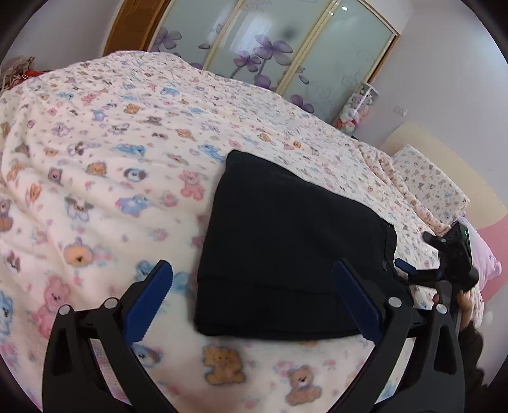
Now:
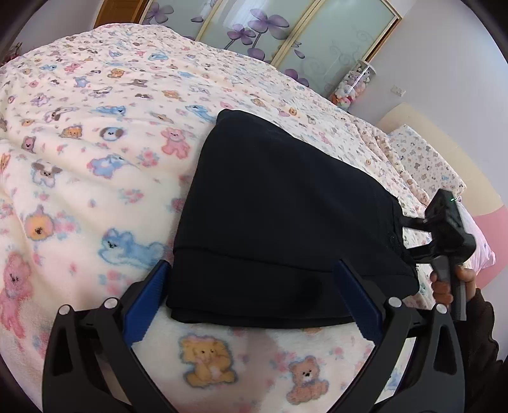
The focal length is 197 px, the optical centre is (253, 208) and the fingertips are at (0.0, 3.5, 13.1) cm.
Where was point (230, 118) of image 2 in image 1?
[238, 163]
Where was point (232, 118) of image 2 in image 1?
[240, 163]
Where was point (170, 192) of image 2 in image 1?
[191, 230]
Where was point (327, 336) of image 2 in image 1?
[323, 349]
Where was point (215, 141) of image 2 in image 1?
[227, 185]
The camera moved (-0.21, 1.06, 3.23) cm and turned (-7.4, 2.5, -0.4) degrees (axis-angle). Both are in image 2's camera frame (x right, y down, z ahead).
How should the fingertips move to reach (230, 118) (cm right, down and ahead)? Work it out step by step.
Same point in image 1: (238, 163)
Lens distortion: too large to triangulate
Depth by eye ≈ 20.6 cm
Right of the camera ≈ -2.7 cm
Down from the camera ≈ -10.2 cm
From the fingertips = (right, down, depth) − fingertips = (-2.7, -10.2, 20.6) − (0.0, 3.5, 13.1) = (-2.7, -13.7, 7.5) cm
Is that point where the fingertips would close? no
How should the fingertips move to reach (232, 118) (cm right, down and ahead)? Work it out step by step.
Same point in image 1: (240, 163)
Lens distortion: too large to triangulate
Depth by eye ≈ 20.6 cm
Right of the camera ≈ -2.4 cm
Down from the camera ≈ -10.2 cm
From the fingertips = (right, down, depth) − fingertips = (-2.4, -10.2, 20.6) − (0.0, 3.5, 13.1) = (-2.4, -13.7, 7.5) cm
Is that point where the fingertips would close? no
